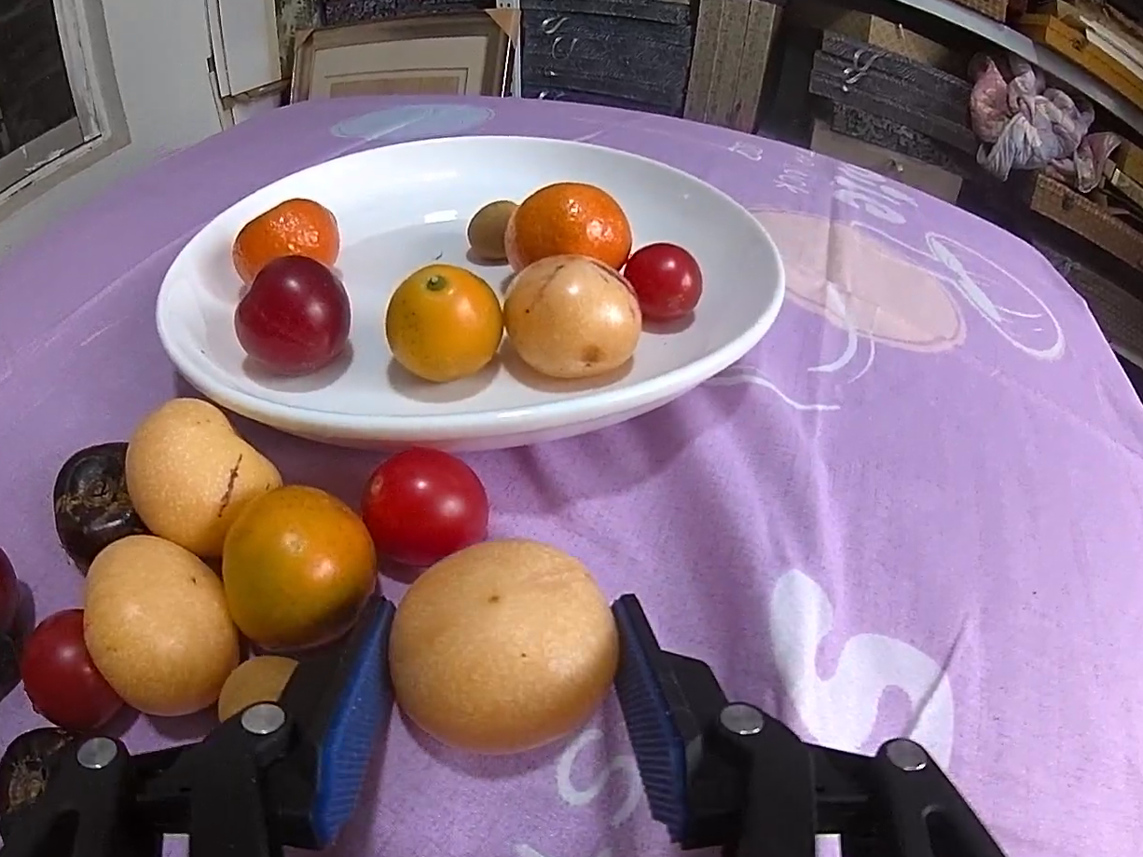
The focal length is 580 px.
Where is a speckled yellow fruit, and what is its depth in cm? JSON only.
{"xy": [506, 635], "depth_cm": 10.2}
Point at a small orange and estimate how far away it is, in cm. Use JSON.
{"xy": [563, 219], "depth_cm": 19.1}
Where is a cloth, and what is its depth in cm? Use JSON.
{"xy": [920, 517], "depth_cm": 15.9}
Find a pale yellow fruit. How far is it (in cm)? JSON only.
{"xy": [159, 631], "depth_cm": 10.4}
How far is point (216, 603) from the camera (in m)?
0.120
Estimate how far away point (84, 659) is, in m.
0.105
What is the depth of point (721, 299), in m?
0.206
